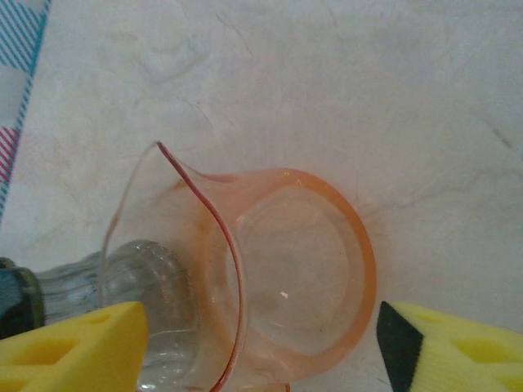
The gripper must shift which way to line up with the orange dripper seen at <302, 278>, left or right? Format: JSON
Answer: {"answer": "right"}
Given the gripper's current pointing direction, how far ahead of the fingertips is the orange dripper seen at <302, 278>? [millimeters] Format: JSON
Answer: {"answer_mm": 67}
